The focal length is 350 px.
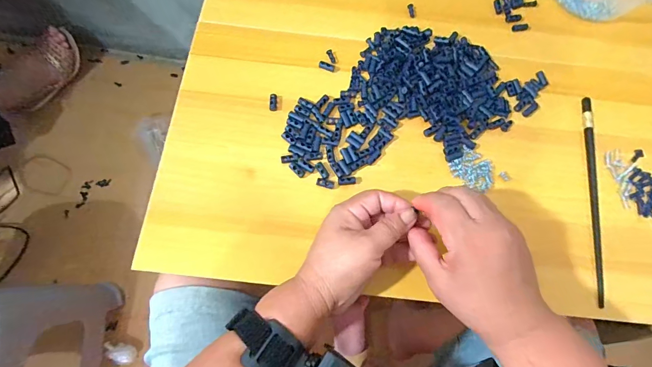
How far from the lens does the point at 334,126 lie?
374 millimetres

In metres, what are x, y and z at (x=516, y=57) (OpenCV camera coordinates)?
(0.230, -0.153, 0.419)

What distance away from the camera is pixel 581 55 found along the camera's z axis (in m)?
0.421

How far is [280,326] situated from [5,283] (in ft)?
2.702

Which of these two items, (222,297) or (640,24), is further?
(640,24)

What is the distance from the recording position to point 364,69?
39.7 cm

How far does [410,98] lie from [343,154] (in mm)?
102

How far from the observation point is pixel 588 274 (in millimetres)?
341

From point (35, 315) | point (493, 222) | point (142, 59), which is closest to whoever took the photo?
point (493, 222)

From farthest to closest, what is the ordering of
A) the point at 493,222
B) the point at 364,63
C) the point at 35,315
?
the point at 35,315 → the point at 364,63 → the point at 493,222

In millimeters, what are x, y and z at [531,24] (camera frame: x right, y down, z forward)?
(255, -197, 430)

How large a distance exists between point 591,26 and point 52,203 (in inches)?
41.64

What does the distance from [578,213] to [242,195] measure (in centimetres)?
34.8

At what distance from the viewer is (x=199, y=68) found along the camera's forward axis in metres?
0.390

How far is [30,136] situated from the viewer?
812mm

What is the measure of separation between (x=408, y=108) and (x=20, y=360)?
0.671 meters

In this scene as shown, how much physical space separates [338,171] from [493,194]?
166mm

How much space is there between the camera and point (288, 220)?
0.344 metres

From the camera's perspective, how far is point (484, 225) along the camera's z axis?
247 millimetres

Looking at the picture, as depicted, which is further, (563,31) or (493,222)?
(563,31)

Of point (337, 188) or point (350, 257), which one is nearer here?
point (350, 257)

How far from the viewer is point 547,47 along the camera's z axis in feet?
1.389

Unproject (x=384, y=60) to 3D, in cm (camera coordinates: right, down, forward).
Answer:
(6.7, -14.1, 39.8)
